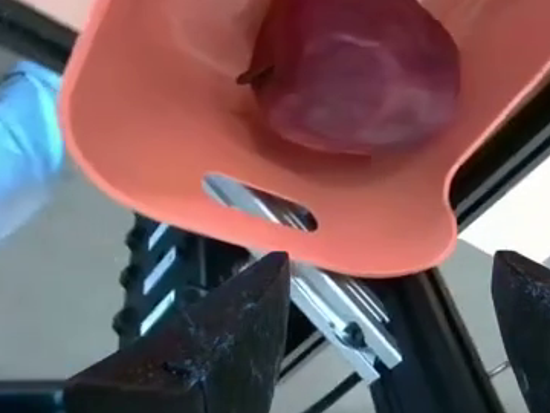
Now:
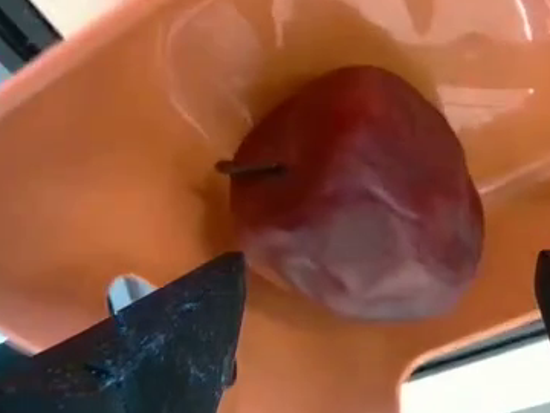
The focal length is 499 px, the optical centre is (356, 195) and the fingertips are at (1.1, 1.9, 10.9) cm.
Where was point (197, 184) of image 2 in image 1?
[236, 108]
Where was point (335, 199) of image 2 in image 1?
[317, 55]
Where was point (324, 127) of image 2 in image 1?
[290, 11]
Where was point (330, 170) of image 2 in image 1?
[305, 37]
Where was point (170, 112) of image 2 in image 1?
[192, 61]
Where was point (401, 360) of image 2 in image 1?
[440, 170]
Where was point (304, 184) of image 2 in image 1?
[293, 56]
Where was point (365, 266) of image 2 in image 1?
[363, 96]
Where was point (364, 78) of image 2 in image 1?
out of view
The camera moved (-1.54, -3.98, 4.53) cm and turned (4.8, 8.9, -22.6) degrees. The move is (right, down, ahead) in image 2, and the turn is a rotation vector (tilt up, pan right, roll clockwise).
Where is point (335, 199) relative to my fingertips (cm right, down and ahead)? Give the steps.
Same point in image 1: (317, 55)
Lens distortion: small
With the camera's turn undone = (317, 55) rotated by (-4.8, -8.9, 22.6) degrees = (290, 77)
Shift in y = 77 - 199 = -122 px
Pixels from centre = 77 - 195 = -118 px
Depth = (focal length * move down - pixels from centre * move ahead) / shift = (499 * (-3.98) - (-118) * 4.53) / (-122) = (-1986.02 - (-534.54)) / (-122) = -1451.48 / (-122) = 11.9 cm
Right of the camera = (x - centre x) * depth / focal length = (335 - 356) * 11.9 / 499 = -0.5 cm
Down from the camera = (y - centre y) * depth / focal length = (199 - 195) * 11.9 / 499 = 0.1 cm
Offset = (right, down, depth) - fingertips = (-0.5, 0.1, 11.9) - (1.1, 1.9, 10.9) = (-1.6, -1.8, 1.0) cm
Would the fingertips close on that exact spot? no
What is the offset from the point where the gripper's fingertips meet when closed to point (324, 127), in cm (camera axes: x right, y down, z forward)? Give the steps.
Same point in image 1: (290, 11)
Lens distortion: small
With the camera's turn undone = (290, 11) rotated by (-4.8, -8.9, 22.6) degrees = (282, 27)
Shift in y = 27 - 127 = -100 px
Pixels from centre = 27 - 195 = -168 px
Depth = (focal length * move down - pixels from centre * move ahead) / shift = (499 * (-3.98) - (-168) * 4.53) / (-100) = (-1986.02 - (-761.04)) / (-100) = -1224.98 / (-100) = 12.2 cm
Right of the camera = (x - centre x) * depth / focal length = (324 - 356) * 12.2 / 499 = -0.8 cm
Down from the camera = (y - centre y) * depth / focal length = (127 - 195) * 12.2 / 499 = -1.7 cm
Offset = (right, down, depth) - fingertips = (-0.8, -1.7, 12.2) - (1.1, 1.9, 10.9) = (-1.9, -3.6, 1.3) cm
Would the fingertips close on that exact spot? no
